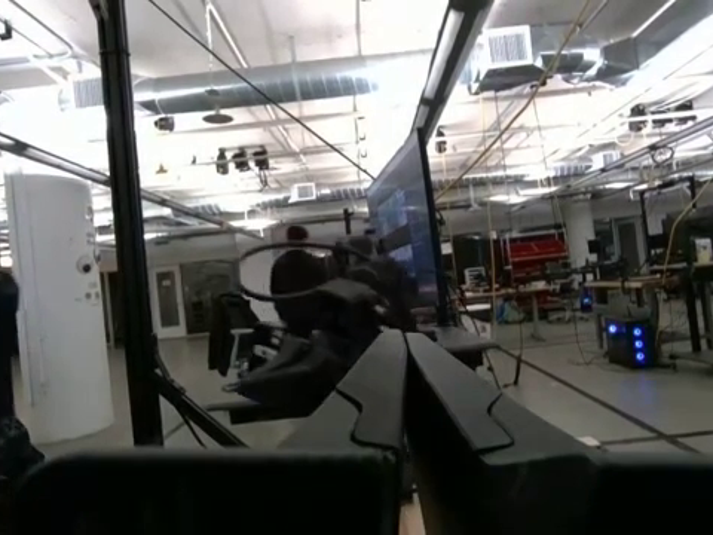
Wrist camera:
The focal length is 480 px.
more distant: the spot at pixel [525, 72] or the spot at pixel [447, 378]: The spot at pixel [525, 72]
